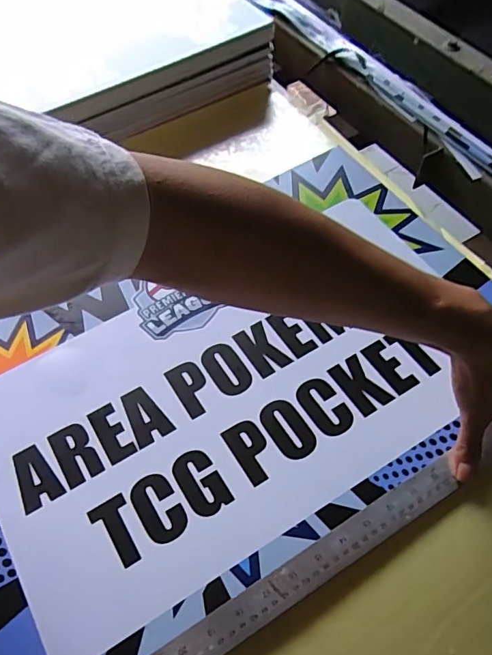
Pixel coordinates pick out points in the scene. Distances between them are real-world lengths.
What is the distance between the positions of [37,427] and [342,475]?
289mm

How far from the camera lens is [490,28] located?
2.817 ft

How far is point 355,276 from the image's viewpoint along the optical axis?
1.043ft

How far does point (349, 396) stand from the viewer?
17.49 inches

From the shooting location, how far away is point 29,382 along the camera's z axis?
1.511 ft

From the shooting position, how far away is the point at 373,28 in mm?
786

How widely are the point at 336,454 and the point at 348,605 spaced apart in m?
0.124

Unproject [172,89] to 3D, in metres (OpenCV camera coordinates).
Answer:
(-0.099, -0.312, 0.667)

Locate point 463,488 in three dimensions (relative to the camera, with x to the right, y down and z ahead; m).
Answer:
(0.188, 0.142, 0.388)

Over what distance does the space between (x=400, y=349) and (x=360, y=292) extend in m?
0.173

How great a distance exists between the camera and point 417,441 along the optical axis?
41.3 cm

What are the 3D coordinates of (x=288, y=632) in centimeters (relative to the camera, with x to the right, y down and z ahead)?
(3.3, 23.8, 33.1)

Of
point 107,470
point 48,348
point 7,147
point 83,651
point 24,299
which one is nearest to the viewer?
point 7,147

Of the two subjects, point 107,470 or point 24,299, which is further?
point 107,470

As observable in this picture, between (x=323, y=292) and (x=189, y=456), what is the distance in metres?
0.198

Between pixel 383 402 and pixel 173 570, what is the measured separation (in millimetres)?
245

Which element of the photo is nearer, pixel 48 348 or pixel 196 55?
pixel 48 348

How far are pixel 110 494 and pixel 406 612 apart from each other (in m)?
0.263

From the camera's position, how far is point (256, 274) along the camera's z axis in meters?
0.315

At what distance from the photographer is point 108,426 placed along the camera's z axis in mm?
431

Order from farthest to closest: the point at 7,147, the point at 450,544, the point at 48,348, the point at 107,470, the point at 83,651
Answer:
1. the point at 48,348
2. the point at 107,470
3. the point at 450,544
4. the point at 83,651
5. the point at 7,147

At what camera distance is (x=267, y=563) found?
0.356 meters

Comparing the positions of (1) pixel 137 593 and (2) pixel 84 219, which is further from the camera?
(1) pixel 137 593
